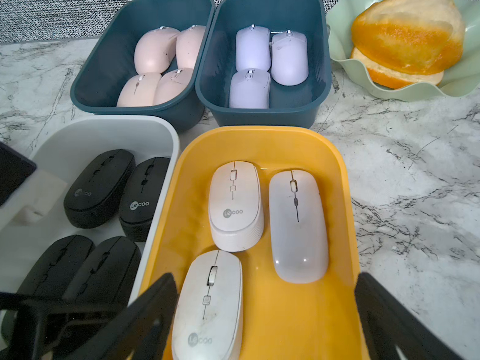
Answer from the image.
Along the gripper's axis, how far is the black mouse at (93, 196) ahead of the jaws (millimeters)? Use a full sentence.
Only counting the approach direction, the black mouse at (93, 196) is forward of the fingertip plane by 133 mm.
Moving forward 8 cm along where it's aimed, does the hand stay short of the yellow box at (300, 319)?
Nope
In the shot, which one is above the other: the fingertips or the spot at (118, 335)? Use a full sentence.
The fingertips appear above the spot at (118, 335) in the shot.
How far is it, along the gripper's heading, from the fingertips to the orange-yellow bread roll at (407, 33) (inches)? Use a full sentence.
The approach depth from the fingertips to the orange-yellow bread roll at (407, 33) is about 9.4 in.
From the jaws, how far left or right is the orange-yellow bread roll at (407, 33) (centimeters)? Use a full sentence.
The left-right offset of the orange-yellow bread roll at (407, 33) with respect to the end effector is 17.0 cm right.
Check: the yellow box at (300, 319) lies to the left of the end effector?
Nope
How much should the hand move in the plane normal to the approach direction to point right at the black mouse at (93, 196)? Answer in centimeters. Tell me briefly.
Shift 19.9 cm left and 4.1 cm down.
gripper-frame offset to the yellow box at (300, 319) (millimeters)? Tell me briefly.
Move 30 mm right, 118 mm down and 55 mm forward.
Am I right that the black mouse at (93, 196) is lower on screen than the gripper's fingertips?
Nope.
